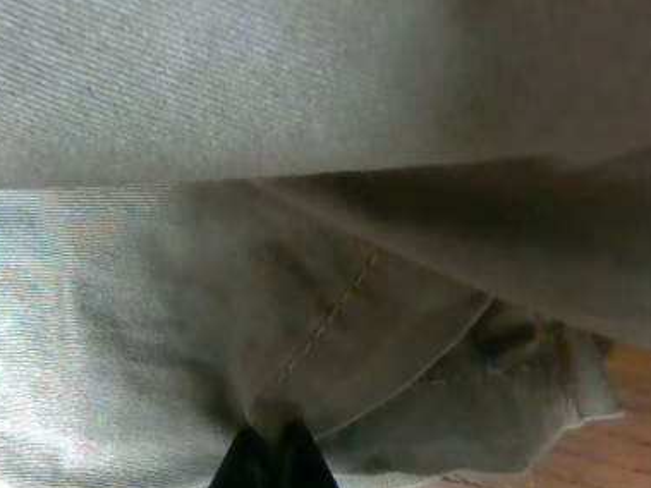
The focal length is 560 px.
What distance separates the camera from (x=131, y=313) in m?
0.084

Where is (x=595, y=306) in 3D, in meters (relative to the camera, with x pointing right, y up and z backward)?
(0.036, -0.008, -0.077)

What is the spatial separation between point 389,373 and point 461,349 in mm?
12

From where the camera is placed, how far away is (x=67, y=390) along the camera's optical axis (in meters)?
0.087

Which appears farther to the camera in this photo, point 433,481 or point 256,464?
point 433,481

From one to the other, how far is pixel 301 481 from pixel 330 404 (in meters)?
0.017

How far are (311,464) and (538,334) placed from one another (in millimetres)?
38

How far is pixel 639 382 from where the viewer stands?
0.100 m

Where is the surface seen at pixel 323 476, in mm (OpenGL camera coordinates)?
(0, -31, -72)

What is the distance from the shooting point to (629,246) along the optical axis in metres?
0.074

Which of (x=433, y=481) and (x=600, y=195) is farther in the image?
(x=433, y=481)

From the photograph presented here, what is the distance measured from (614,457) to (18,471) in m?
0.106

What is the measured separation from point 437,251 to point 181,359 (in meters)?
0.042

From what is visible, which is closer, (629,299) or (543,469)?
(629,299)

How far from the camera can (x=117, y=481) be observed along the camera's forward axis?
0.091m

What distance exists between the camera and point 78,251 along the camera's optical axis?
8.2cm

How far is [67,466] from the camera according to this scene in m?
0.091

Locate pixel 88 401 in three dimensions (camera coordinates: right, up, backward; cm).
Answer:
(-3.9, -2.6, -8.7)

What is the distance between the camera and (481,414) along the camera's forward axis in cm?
8.8

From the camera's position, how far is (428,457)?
91mm
